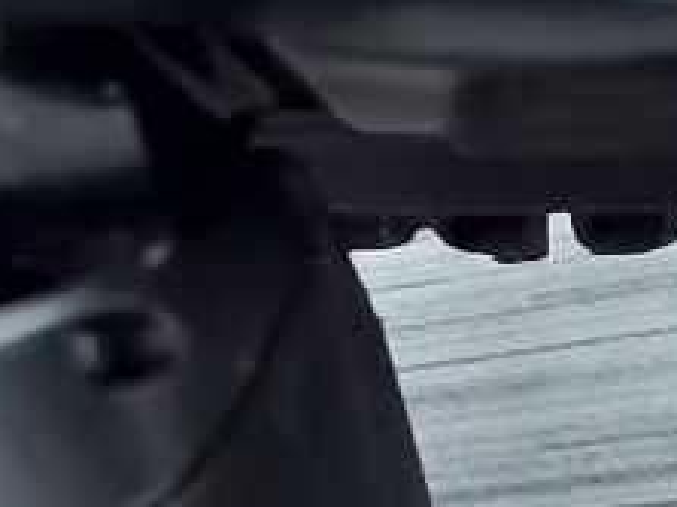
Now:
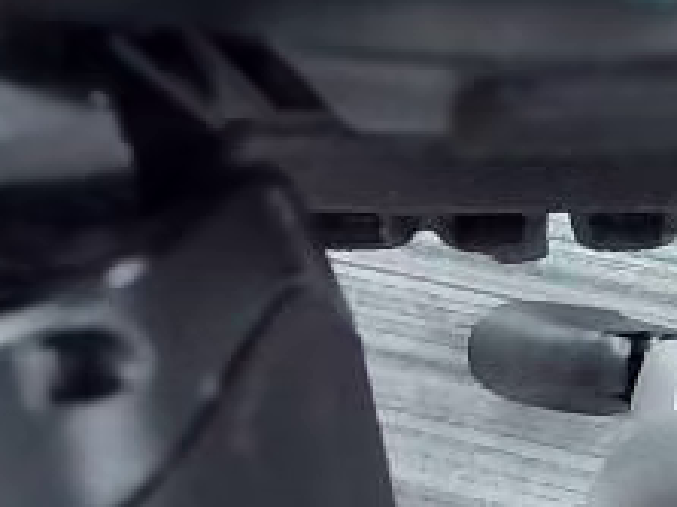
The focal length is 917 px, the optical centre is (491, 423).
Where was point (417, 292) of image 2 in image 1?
out of view
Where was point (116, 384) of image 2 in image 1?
moved
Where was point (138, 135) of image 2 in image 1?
on the gripper
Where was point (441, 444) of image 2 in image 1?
out of view
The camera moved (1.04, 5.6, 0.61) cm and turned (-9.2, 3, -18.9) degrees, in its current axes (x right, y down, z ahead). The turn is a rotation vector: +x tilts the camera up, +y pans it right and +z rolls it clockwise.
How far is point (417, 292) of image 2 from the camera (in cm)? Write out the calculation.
In image 1: out of view, so can't triangulate
Depth by eye ~ 63.7 cm
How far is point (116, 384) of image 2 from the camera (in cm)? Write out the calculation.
In image 1: it moved, so can't triangulate
Depth by eye ~ 4.9 cm
